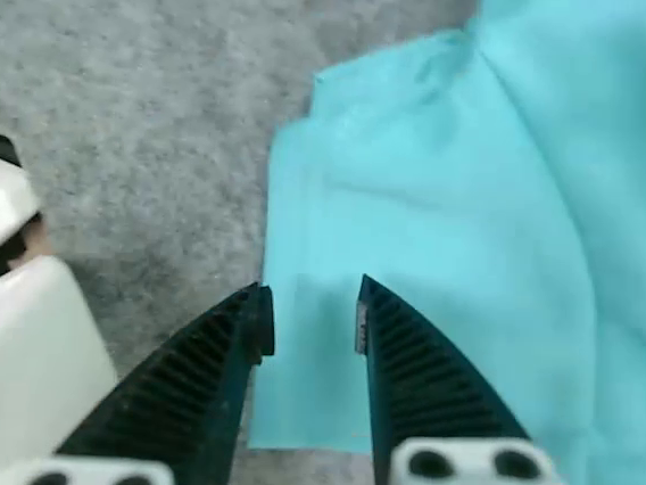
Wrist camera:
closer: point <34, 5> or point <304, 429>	point <34, 5>
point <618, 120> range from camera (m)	0.12
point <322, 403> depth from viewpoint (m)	0.16
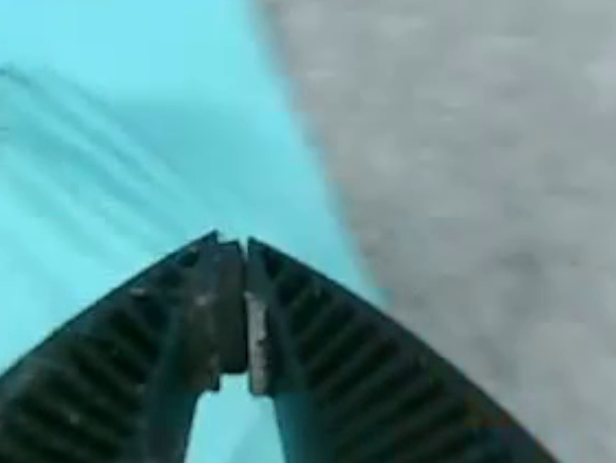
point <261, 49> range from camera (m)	0.23
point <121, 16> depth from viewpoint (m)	0.22
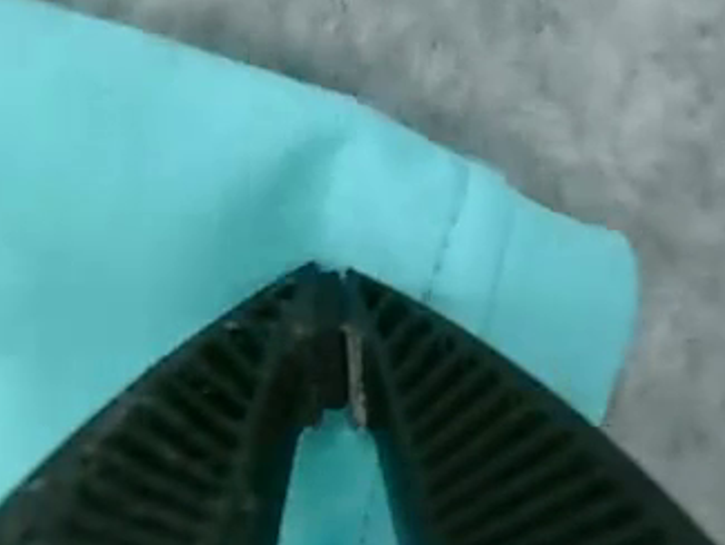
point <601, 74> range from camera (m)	0.13
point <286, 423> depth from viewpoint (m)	0.11
